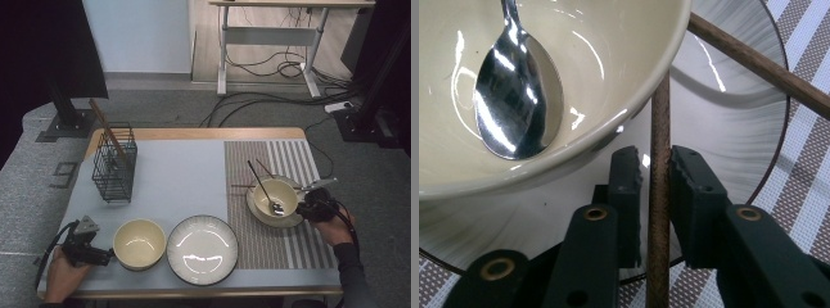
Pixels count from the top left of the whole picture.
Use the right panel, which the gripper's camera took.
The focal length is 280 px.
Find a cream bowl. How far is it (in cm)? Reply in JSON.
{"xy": [423, 128], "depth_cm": 10.7}
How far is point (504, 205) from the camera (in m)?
0.116
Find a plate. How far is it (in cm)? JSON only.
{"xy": [731, 108], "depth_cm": 13.1}
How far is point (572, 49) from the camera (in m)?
0.136
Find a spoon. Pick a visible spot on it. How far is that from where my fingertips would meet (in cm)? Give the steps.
Where the fingertips would meet: pixel (650, 174), depth ≈ 11.2 cm
Spoon: pixel (517, 97), depth ≈ 10.1 cm
Forward = object depth − fingertip depth = 10.1 − 11.2 = -1.1 cm
Right of the fingertips ≈ -4.9 cm
Down from the fingertips ≈ -2.9 cm
Distance = √(forward² + right² + down²) = √((-1.1)² + (-4.9)² + (-2.9)²) = 5.8 cm
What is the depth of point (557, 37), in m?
0.137
